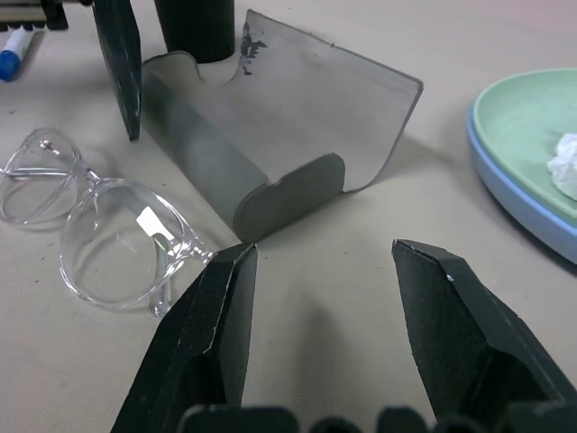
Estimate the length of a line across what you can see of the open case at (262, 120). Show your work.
Physical size ≈ 11.0 cm
Endpoints: (175, 164), (379, 63)
Apparent size = √((379 − 175)² + (164 − 63)²) = 228 px
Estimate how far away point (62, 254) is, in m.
0.143
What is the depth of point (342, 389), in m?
0.107
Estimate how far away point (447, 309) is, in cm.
7.2
